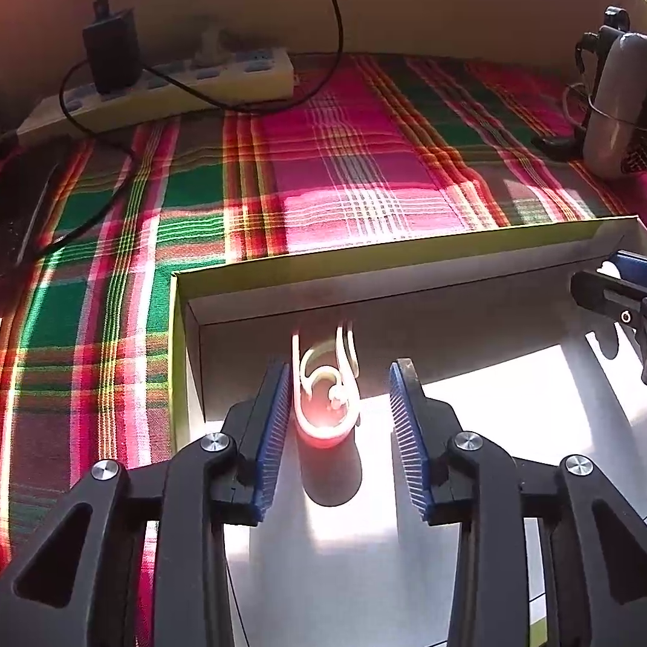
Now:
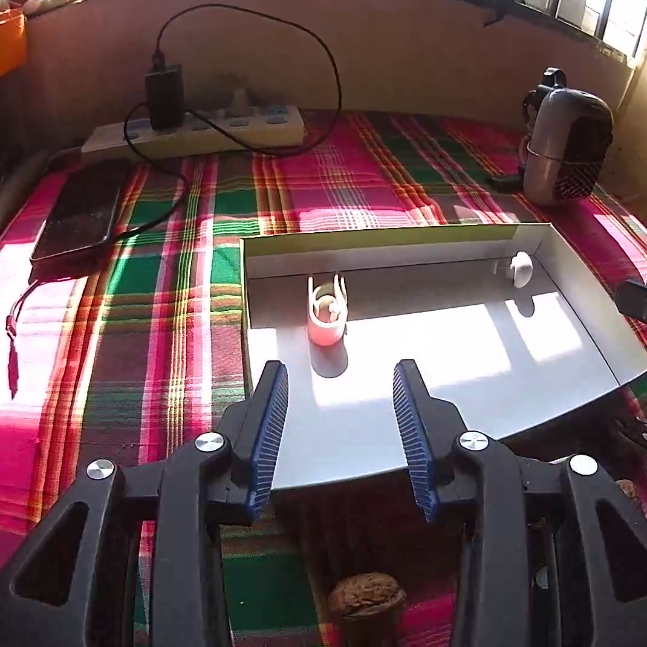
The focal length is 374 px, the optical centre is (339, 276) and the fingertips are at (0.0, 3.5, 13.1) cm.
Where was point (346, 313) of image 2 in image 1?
[357, 394]
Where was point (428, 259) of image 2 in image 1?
[482, 273]
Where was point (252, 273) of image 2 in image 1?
[206, 317]
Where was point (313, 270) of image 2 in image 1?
[305, 306]
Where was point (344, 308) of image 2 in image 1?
[354, 389]
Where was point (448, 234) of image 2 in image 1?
[509, 240]
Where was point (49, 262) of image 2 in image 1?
out of view
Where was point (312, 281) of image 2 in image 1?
[299, 340]
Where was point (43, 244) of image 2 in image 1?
out of view
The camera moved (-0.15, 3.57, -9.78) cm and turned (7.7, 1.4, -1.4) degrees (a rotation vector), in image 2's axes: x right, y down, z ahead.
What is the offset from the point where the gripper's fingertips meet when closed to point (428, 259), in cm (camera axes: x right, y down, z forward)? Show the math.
In image 1: (482, 273)
Lens distortion: small
With the camera's turn undone = (482, 273) rotated by (-7.7, -1.4, 1.4) degrees = (472, 327)
Shift in y = 327 - 259 = 68 px
Pixels from centre = 327 - 276 = 51 px
Depth = (focal length · move down - pixels from centre · move ahead) / shift = (374 · 3.57 - 51 · (-9.78)) / 68 = (1335.18 - (-498.78)) / 68 = 1833.96 / 68 = 27.0 cm
Right of the camera ≈ 6.6 cm
Down from the camera ≈ -1.3 cm
Offset = (right, down, depth) - fingertips = (6.6, -1.3, 27.0) - (0.0, 3.5, 13.1) = (6.6, -4.8, 13.9) cm
Would closing now pinch that exact spot? no
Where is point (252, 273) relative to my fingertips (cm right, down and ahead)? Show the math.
In image 1: (206, 317)
Lens distortion: small
With the camera's turn undone = (206, 317) rotated by (-7.7, -1.4, 1.4) degrees = (191, 366)
Shift in y = 366 - 273 = 93 px
Pixels from centre = 366 - 276 = 90 px
Depth = (focal length · move down - pixels from centre · move ahead) / shift = (374 · 3.57 - 90 · (-9.78)) / 93 = (1335.18 - (-880.2)) / 93 = 2215.38 / 93 = 23.8 cm
Right of the camera = (x - centre x) · depth / focal length = (252 - 339) · 23.8 / 374 = -5.5 cm
Down from the camera = (y - centre y) · depth / focal length = (273 - 276) · 23.8 / 374 = -0.2 cm
Offset = (right, down, depth) - fingertips = (-5.5, -0.2, 23.8) - (0.0, 3.5, 13.1) = (-5.5, -3.7, 10.7) cm
Would closing now pinch that exact spot? no
